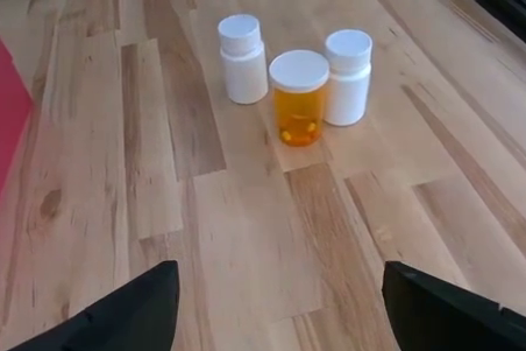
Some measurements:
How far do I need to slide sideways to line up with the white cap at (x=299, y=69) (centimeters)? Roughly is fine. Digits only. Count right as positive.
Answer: 3
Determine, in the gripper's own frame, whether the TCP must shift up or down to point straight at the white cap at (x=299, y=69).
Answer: up
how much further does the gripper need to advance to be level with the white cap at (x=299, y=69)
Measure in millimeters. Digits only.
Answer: 207
